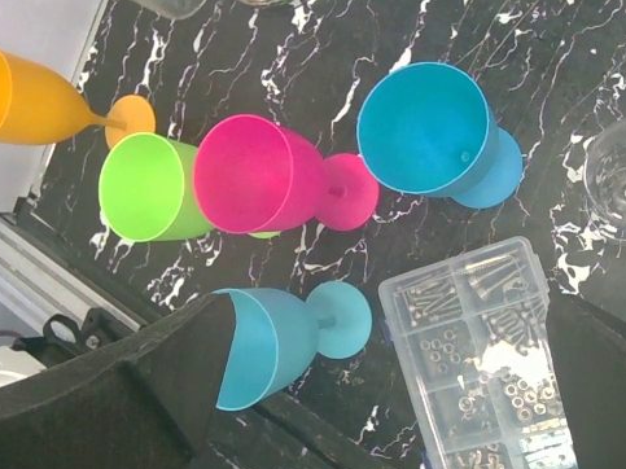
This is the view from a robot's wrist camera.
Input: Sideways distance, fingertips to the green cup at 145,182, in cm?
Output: left: 19.9
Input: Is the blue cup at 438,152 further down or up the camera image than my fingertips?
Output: Up
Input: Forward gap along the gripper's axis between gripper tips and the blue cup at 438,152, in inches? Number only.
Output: 10.0
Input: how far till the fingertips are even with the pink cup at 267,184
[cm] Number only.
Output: 25.1
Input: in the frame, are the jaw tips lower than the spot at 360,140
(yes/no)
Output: Yes
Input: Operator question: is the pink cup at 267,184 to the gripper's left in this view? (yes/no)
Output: Yes
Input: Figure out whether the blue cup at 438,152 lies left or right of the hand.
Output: right
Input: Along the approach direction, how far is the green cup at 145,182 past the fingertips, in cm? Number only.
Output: 24.5
